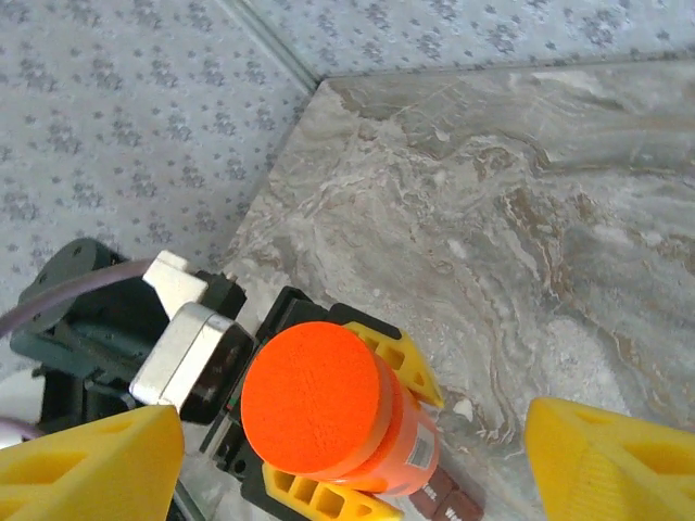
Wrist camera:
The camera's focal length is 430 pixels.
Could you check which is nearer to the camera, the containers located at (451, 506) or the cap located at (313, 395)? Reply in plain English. The cap, I think.
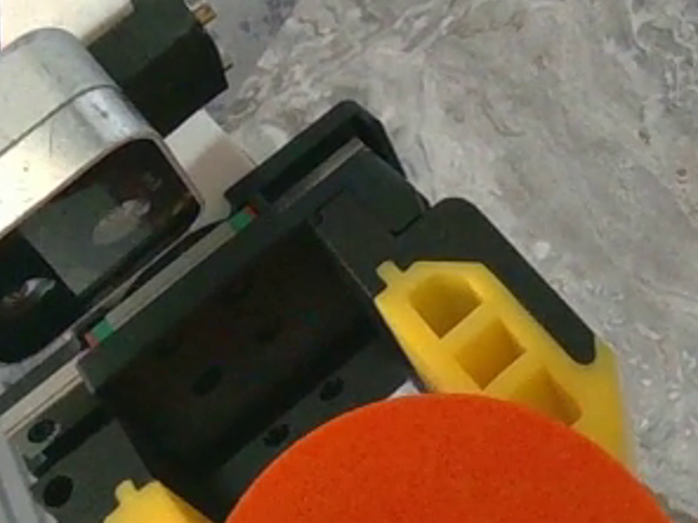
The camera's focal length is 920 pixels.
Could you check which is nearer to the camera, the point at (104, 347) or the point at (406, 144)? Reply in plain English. The point at (104, 347), I think.
